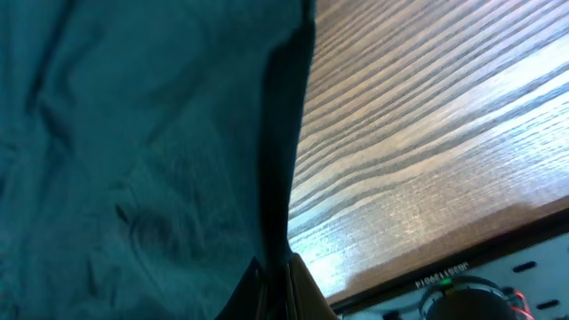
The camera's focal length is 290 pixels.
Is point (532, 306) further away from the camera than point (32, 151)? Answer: No.
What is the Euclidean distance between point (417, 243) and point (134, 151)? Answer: The distance is about 27.8 centimetres.
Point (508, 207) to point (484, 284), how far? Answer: 6.3 centimetres
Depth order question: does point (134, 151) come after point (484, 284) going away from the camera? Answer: Yes.
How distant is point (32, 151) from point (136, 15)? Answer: I get 19.2 centimetres.
